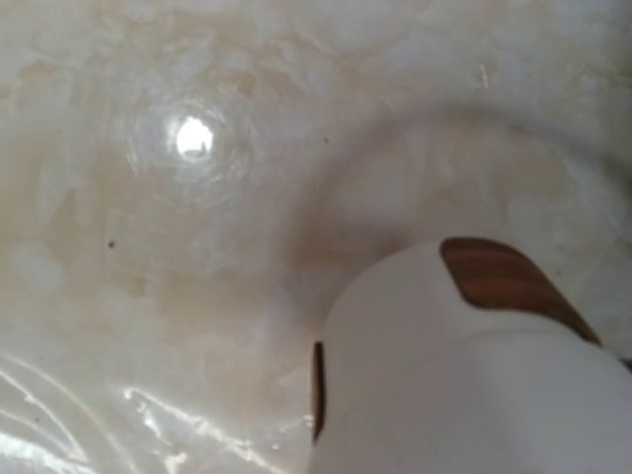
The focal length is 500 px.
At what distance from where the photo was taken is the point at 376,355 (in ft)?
0.296

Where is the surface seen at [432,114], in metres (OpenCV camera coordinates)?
(0.038, -0.039, 0.155)

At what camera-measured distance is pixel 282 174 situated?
15.2cm

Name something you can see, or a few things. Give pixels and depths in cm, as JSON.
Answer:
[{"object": "small brown-white cup", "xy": [464, 375], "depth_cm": 7.1}]

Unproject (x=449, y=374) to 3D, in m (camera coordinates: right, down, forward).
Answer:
(0.021, 0.021, 0.072)

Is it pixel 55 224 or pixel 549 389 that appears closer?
pixel 549 389

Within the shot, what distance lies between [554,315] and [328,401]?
0.155 feet

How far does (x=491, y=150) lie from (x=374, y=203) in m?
0.043

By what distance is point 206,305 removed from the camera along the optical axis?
0.152m

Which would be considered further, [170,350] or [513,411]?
[170,350]

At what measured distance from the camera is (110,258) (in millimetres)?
148

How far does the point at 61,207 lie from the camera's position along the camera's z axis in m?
0.145

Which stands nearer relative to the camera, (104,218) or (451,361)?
(451,361)

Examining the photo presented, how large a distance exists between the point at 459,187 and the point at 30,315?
0.143m

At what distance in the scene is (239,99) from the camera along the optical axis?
149 millimetres

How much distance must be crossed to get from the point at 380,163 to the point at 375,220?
0.058 ft

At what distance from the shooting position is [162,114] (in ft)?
0.482

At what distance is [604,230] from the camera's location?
0.164m
